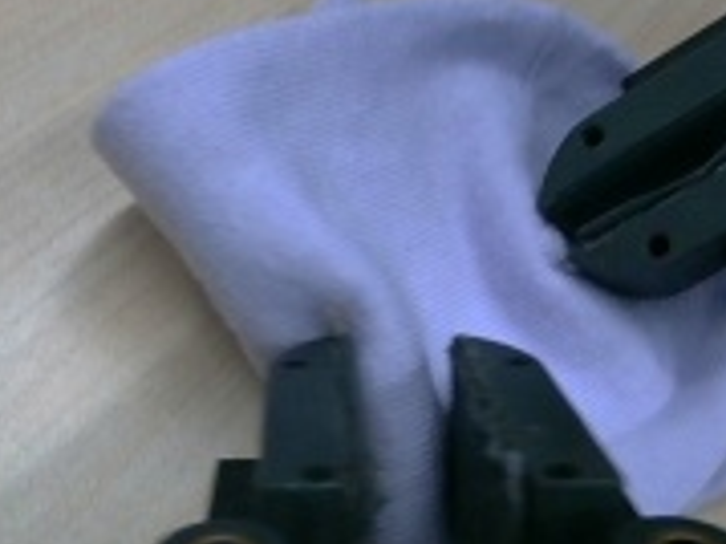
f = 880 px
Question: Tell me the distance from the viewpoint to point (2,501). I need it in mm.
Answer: about 98 mm

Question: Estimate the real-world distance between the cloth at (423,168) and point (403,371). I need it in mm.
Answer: about 30 mm

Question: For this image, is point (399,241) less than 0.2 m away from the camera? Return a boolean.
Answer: true

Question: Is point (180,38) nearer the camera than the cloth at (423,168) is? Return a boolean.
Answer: false

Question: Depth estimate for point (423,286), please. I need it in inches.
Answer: about 4.3 in

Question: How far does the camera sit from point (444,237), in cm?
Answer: about 11.3 cm

